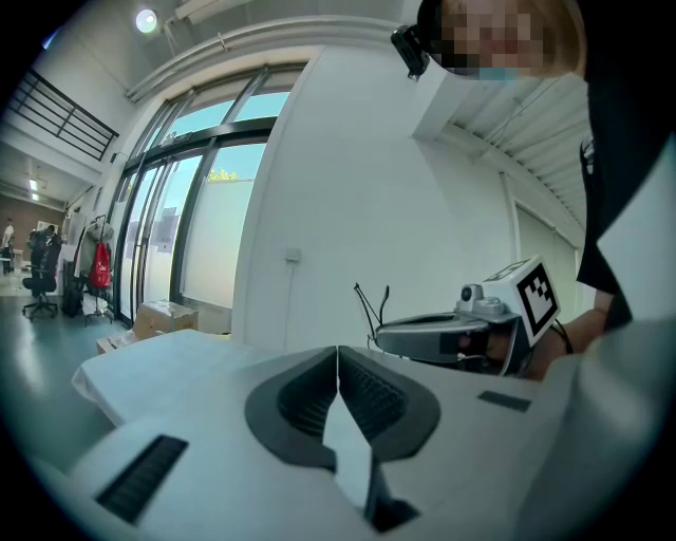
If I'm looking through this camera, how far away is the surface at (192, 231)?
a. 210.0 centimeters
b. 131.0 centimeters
b.
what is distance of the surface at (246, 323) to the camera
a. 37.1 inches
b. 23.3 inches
a.
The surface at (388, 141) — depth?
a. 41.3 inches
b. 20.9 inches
a.
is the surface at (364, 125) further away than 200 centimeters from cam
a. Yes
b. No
b.
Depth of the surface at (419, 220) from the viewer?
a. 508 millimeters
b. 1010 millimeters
b.
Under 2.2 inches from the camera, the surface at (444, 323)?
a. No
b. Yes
a.
